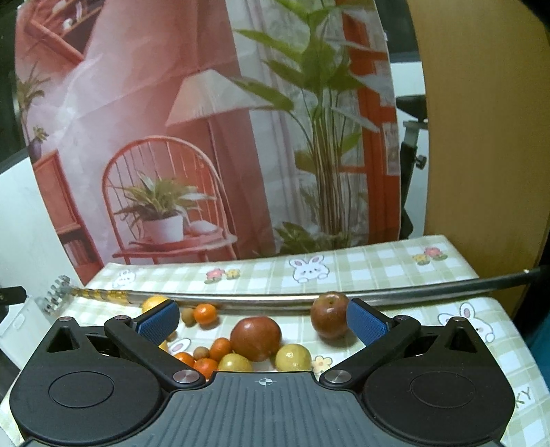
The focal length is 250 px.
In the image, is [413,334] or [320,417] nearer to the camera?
[320,417]

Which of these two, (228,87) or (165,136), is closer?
(228,87)

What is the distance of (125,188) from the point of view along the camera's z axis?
27.47 inches

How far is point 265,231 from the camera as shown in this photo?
0.759 meters

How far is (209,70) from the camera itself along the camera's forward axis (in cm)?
56.0

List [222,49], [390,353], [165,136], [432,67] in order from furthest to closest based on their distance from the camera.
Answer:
[165,136]
[222,49]
[432,67]
[390,353]

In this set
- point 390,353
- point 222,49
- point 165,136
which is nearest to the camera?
point 390,353

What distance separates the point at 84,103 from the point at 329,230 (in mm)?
849

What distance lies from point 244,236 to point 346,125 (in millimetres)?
427

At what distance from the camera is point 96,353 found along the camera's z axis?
0.180ft

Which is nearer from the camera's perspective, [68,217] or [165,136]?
[165,136]

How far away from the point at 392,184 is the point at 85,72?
974 mm

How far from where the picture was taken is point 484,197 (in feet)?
1.269

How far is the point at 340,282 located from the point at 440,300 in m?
0.185

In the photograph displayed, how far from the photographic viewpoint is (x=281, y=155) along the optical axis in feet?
2.168

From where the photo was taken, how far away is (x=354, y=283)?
1.445 feet

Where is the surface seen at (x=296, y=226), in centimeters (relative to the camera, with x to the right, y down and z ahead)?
(6.2, 1.0, 74.6)

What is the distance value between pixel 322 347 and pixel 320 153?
48.1 centimetres

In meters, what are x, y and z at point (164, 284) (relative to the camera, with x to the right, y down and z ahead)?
(-0.246, 0.134, 0.534)

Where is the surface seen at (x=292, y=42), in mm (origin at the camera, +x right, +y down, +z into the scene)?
(48, -451, 532)

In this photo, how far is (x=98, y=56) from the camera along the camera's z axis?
514 millimetres

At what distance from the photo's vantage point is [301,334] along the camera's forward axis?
0.360m

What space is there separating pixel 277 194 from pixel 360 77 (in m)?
0.389
